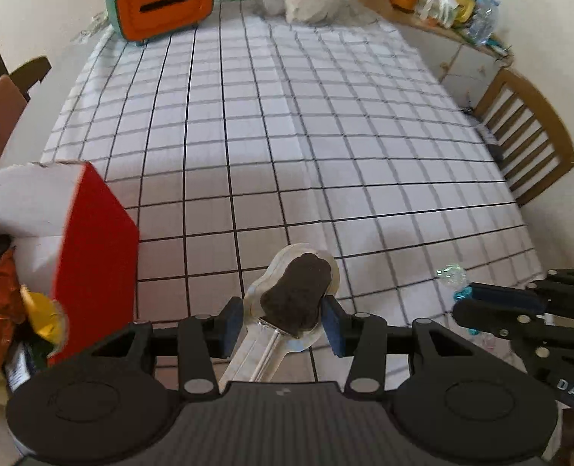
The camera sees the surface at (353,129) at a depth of 33 centimetres.
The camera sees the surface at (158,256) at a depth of 23 centimetres.
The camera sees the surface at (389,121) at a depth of 35 centimetres.
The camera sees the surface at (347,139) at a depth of 32 centimetres.
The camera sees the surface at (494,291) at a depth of 13 centimetres.
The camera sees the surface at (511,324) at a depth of 11 centimetres.
